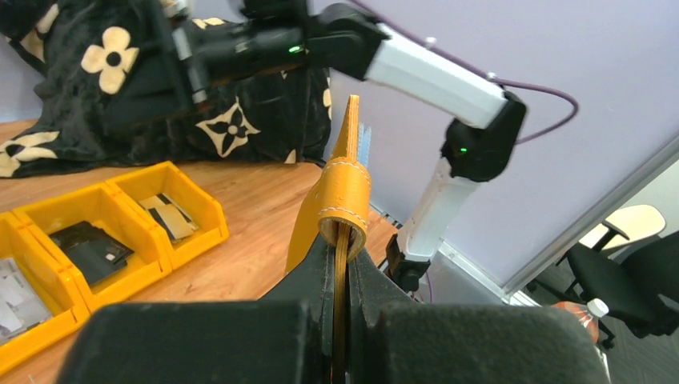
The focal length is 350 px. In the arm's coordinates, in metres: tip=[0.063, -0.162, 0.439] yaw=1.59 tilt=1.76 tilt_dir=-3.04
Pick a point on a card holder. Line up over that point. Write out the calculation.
Card holder: pixel (343, 196)
Going straight down, the gripper lands: below the picture
Error right in the picture ≈ -0.015 m
Error up in the picture ≈ -0.022 m (as if seen from straight overhead; perspective puts the point's pixel above the landing spot)
Picture right, in the arm's axes = (cos(yaw), sin(yaw)) = (cos(1.59), sin(1.59)) = (-0.019, 1.000)
Picture up, in the arm's axes = (-sin(yaw), cos(yaw)) = (-1.000, -0.019)
Move = error right × picture right + error up × picture up = -0.015 × (-0.019, 1.000) + (-0.022) × (-1.000, -0.019) = (0.022, -0.015) m
Goal = tip + move = (0.063, -0.162) + (0.022, -0.015) = (0.085, -0.177) m
Distance to move = √(0.022² + (-0.015)²) = 0.027 m
Lined up already (within 0.02 m)? 0.027 ≥ 0.02, so no
